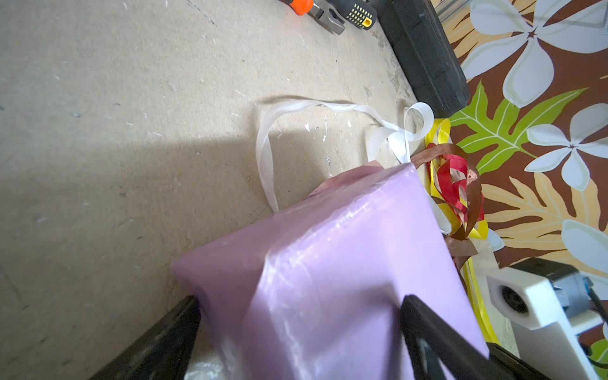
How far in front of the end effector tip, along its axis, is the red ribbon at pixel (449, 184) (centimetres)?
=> 28.4 cm.
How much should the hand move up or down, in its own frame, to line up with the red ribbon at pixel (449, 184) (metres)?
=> Down by 0.081 m.
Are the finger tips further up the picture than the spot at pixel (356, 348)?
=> Yes.
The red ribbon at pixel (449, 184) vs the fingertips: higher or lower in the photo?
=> Higher.
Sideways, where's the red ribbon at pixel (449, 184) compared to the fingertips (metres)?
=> Right by 0.266 m.
